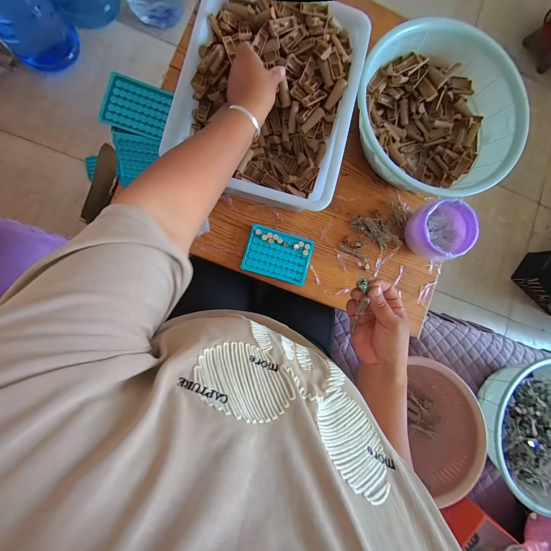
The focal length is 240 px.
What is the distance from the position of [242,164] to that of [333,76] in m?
0.219

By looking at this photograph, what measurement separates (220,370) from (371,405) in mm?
245

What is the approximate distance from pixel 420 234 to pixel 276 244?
0.278 m

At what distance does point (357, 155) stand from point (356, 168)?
28mm

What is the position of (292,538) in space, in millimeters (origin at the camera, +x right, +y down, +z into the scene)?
(10, 151, 140)

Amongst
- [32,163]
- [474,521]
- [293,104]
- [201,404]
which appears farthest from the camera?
[32,163]

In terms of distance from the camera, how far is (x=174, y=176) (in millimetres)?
262

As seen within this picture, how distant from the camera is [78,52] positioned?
3.085 feet

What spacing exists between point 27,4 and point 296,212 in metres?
1.098

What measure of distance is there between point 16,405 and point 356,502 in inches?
8.43

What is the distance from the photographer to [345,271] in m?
0.530

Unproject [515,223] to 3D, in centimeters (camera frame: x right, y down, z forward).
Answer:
(112.1, -24.1, 114.6)

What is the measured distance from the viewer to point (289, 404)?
21.0 cm

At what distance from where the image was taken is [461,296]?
113.2 centimetres

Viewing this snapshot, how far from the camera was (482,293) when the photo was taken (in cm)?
114.7

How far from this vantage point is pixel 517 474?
556 mm

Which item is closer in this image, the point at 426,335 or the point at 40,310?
the point at 40,310

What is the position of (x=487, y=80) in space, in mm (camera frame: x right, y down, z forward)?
(426, -392, 492)

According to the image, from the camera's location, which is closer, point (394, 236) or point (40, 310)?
point (40, 310)

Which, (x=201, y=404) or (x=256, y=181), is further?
(x=256, y=181)

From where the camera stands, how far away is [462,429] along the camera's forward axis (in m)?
0.557

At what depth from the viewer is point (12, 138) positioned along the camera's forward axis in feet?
3.064

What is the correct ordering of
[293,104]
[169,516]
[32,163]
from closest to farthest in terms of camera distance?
[169,516] → [293,104] → [32,163]
